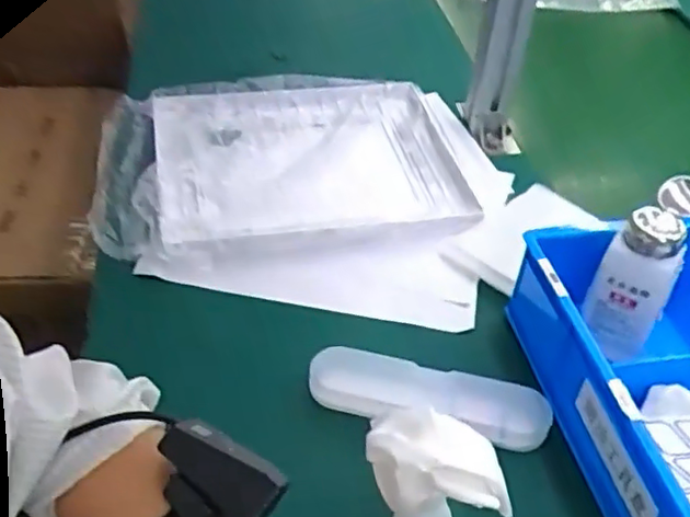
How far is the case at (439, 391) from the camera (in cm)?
54.3
